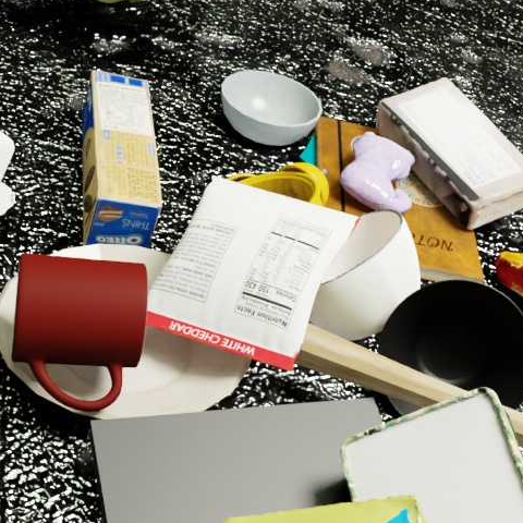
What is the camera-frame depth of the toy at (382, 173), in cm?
99.0
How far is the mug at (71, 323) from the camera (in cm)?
67.7
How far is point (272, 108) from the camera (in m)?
1.025
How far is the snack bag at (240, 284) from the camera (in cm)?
76.1
